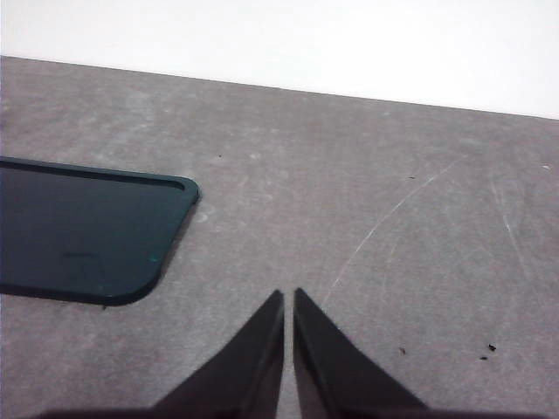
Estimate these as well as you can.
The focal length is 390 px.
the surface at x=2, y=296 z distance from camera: 255 millimetres
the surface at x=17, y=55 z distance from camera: 675 millimetres
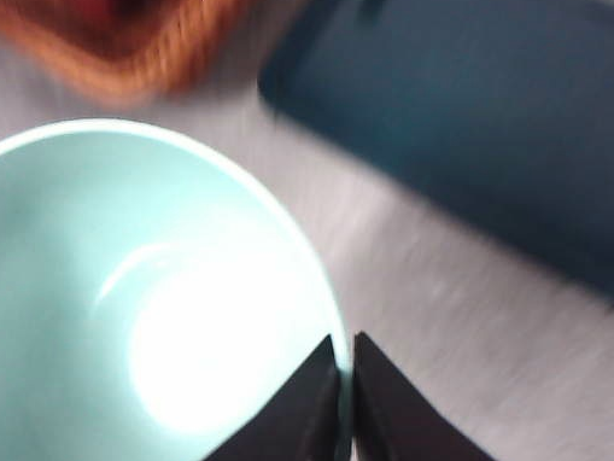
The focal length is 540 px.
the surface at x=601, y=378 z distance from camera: 254 millimetres
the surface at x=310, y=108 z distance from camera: 327 millimetres
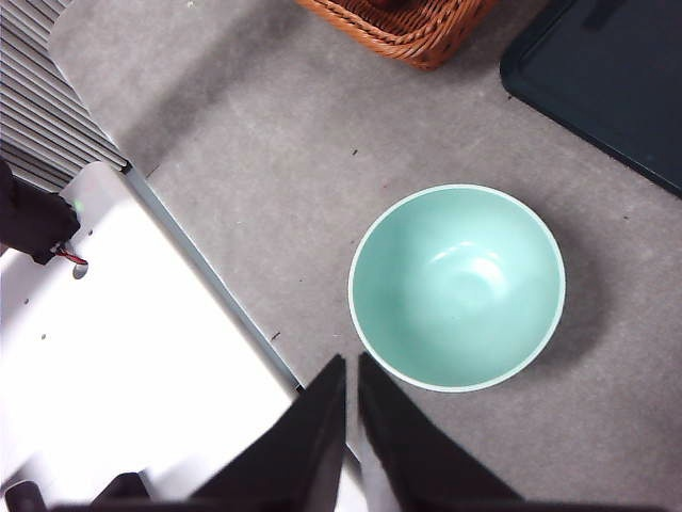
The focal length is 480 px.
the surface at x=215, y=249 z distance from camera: 407 millimetres
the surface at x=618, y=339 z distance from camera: 278 millimetres
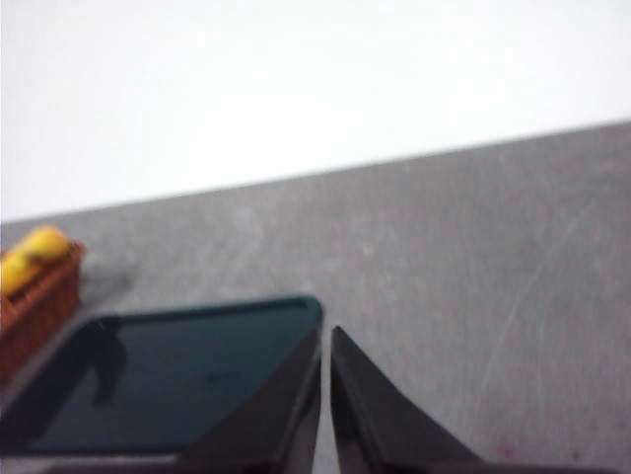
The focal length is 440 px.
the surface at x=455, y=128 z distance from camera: 687 millimetres
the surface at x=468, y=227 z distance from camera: 495 millimetres
